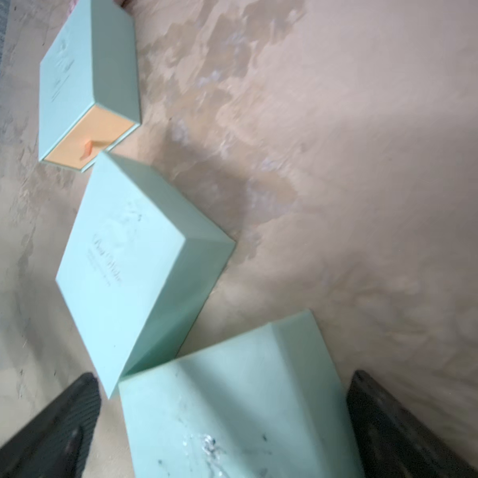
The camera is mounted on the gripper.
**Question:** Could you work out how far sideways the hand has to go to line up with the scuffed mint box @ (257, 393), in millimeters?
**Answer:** right by 11 millimeters

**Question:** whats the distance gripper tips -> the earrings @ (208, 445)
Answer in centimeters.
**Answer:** 1.9 centimeters

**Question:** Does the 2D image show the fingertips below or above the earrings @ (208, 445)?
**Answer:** above

